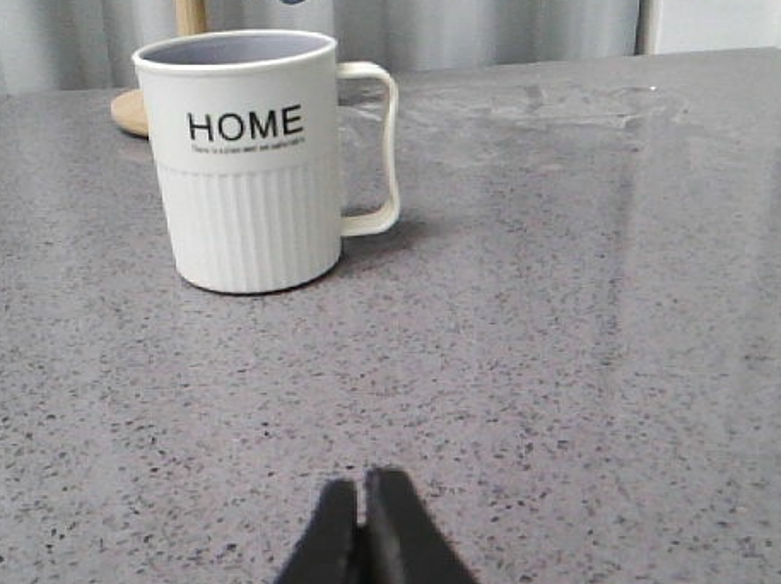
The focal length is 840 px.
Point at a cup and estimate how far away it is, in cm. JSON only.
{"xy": [252, 161], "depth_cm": 33.2}
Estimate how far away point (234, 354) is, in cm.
31.9
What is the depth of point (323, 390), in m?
0.294
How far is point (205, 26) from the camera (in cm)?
60.1
